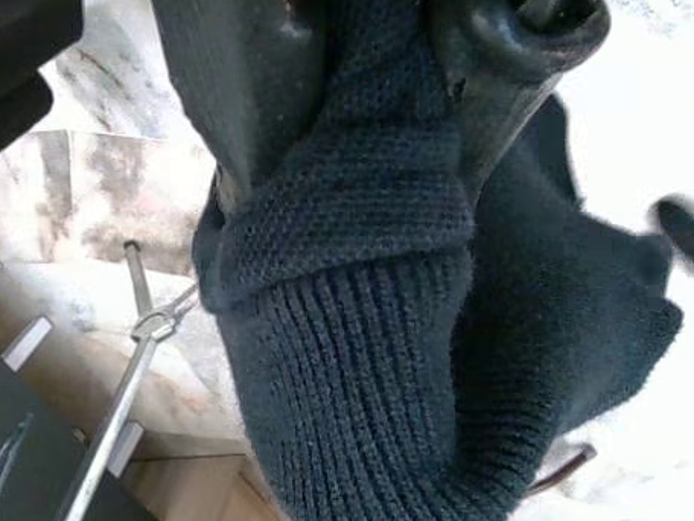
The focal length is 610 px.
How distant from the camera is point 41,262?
1.20 meters

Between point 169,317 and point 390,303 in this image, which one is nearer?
point 390,303

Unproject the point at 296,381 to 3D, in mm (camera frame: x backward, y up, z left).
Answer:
(-59, -12, 5)

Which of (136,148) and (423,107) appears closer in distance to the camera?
(423,107)

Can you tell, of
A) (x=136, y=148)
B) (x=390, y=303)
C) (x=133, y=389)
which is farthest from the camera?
(x=136, y=148)

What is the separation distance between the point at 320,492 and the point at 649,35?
88.4 centimetres

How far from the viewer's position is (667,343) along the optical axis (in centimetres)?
9.9

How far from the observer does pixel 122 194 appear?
1.06 m

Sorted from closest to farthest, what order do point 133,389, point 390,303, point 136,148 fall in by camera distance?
point 390,303, point 133,389, point 136,148

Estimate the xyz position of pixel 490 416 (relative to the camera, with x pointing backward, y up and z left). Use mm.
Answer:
(-66, -17, -15)

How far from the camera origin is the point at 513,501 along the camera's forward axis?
0.203ft

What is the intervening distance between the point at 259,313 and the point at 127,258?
3.564 feet

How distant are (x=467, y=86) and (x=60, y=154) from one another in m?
1.12

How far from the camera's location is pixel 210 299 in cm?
7.0

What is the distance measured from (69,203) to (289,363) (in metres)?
1.16

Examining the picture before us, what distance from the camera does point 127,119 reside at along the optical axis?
0.97 m

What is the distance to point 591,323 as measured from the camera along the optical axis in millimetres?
85

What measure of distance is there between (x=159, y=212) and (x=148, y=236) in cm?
6.6

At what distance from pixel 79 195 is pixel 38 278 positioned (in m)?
0.28

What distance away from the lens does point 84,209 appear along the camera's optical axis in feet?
3.60

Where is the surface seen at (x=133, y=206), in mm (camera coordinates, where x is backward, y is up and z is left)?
(-1070, 98, 392)

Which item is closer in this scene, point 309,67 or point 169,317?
point 309,67

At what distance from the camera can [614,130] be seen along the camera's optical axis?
0.87m
